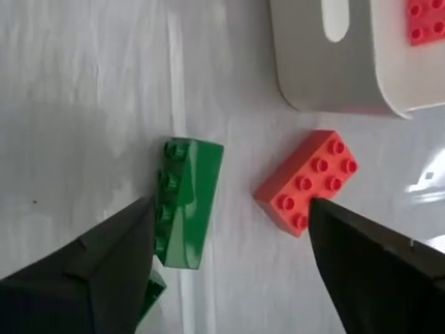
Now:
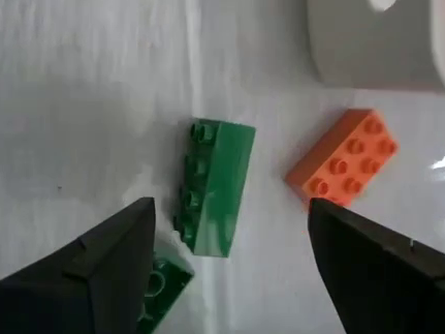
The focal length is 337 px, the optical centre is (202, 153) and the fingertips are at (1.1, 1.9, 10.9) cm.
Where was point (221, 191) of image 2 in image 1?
[191, 205]
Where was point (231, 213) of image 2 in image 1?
[201, 226]
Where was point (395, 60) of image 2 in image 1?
[349, 85]
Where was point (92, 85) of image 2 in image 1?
[71, 105]
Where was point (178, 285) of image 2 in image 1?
[150, 298]
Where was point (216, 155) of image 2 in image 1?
[186, 170]
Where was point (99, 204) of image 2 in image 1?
[74, 219]
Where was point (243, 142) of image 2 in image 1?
[212, 158]
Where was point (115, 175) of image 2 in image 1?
[90, 191]
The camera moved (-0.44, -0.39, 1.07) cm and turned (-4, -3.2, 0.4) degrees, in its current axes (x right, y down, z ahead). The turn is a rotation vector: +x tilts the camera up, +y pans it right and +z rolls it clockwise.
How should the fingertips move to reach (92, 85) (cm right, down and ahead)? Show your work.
Match in image 1: (71, 105)
Lens distortion: small
With the camera's turn undone = (71, 105) rotated by (4, 3.2, -0.4) degrees = (90, 83)
Shift in x = 90 − 92 = -2 px, too small to triangulate
Depth by eye ≈ 16.5 cm
Right of the camera = (x − centre x) × depth / focal length = (92 − 202) × 16.5 / 337 = -5.4 cm
Down from the camera = (y − centre y) × depth / focal length = (85 − 153) × 16.5 / 337 = -3.3 cm
From the fingertips = (right, down, depth) − fingertips = (-5.4, -3.3, 16.5) − (1.1, 1.9, 10.9) = (-6.5, -5.2, 5.6) cm
Between the fingers? no
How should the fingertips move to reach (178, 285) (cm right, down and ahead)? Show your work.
Match in image 1: (150, 298)
Lens distortion: small
With the camera's turn undone = (150, 298) rotated by (4, 3.2, -0.4) degrees = (171, 270)
Shift in y = 270 − 285 = -15 px
Pixels from centre = 270 − 153 = 117 px
Depth = (focal length × move down − pixels from centre × move ahead) / shift = (337 × (-0.39) − 117 × 1.07) / (-15) = (-131.43 − 125.19) / (-15) = -256.62 / (-15) = 17.1 cm
Right of the camera = (x − centre x) × depth / focal length = (178 − 202) × 17.1 / 337 = -1.2 cm
Down from the camera = (y − centre y) × depth / focal length = (285 − 153) × 17.1 / 337 = 6.7 cm
From the fingertips = (right, down, depth) − fingertips = (-1.2, 6.7, 17.1) − (1.1, 1.9, 10.9) = (-2.3, 4.8, 6.2) cm
Between the fingers? no
